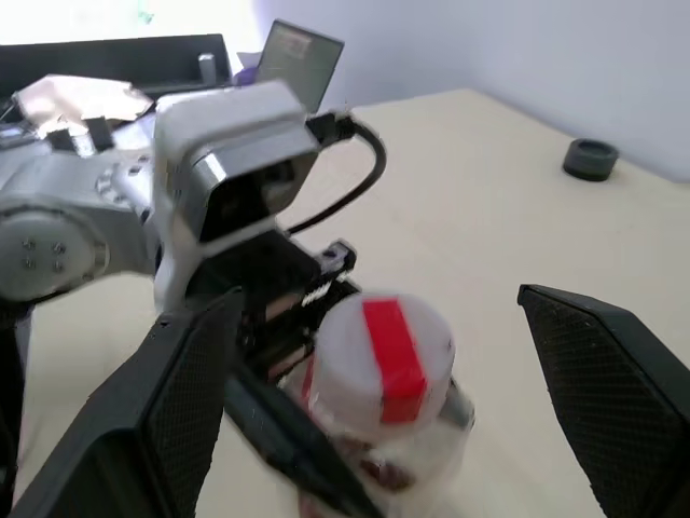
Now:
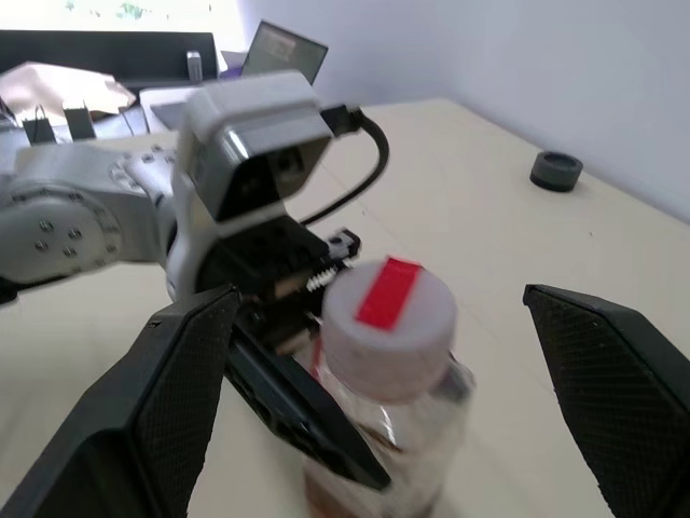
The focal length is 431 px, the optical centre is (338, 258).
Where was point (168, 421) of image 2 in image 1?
on the gripper
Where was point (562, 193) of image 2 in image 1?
[596, 183]
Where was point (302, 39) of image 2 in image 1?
[317, 36]
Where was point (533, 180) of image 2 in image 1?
[565, 170]
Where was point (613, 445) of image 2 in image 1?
on the gripper
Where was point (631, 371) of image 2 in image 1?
on the gripper
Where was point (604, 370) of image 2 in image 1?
on the gripper
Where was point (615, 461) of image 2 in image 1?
on the gripper
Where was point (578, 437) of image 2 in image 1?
on the gripper
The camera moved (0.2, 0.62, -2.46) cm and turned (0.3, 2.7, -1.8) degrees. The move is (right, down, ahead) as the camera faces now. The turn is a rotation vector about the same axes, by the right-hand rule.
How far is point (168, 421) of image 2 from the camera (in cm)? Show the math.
Match in image 1: it moves with the camera, so can't triangulate
Depth ~ 6.5 cm
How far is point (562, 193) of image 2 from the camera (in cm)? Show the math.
Match in image 1: (596, 183)
Lens distortion: small
Corrected for the turn = (596, 183) rotated by (-0.3, -2.7, 1.8) degrees = (571, 195)
Disparity in x = 571 - 562 = 9 px, too small to triangulate
Depth ~ 60.1 cm
